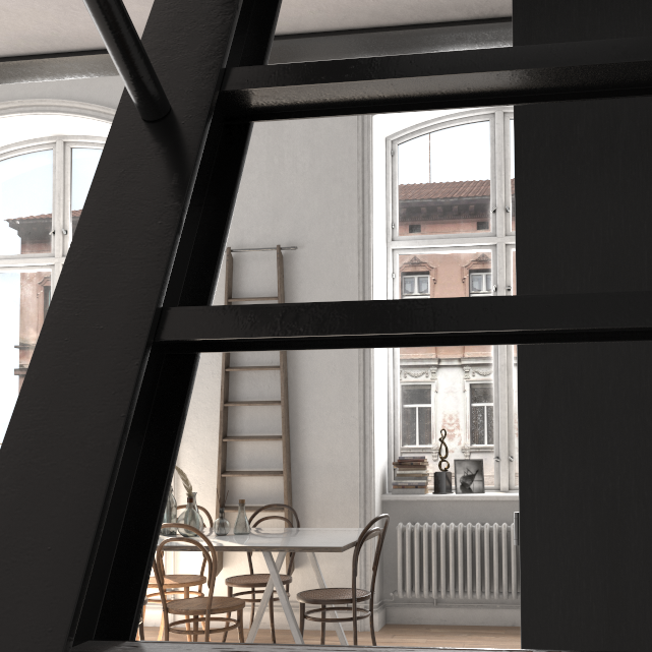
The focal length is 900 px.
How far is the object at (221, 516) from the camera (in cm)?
549.6
